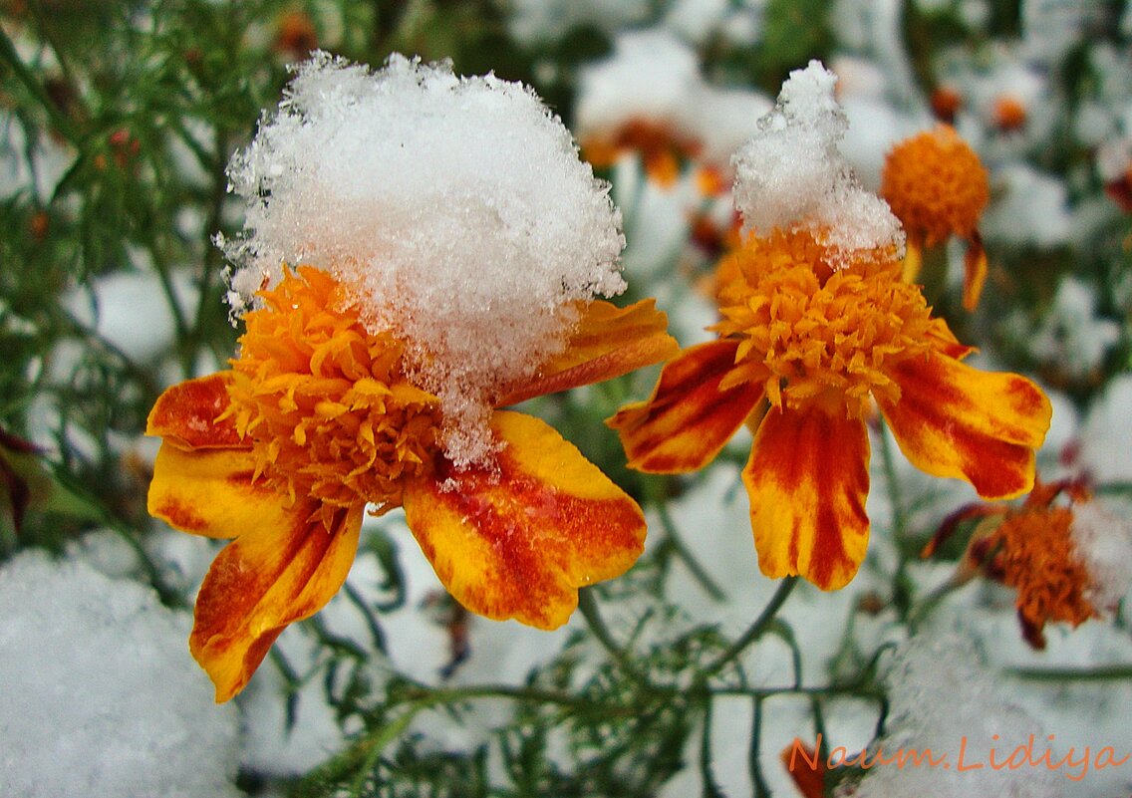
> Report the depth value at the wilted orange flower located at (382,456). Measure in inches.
4.0 in.
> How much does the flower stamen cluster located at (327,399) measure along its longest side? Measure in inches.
0.8 in.
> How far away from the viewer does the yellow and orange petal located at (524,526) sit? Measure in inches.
3.9 in.
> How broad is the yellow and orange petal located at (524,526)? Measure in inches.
0.7 in.
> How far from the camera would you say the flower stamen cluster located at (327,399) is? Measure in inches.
4.0 in.
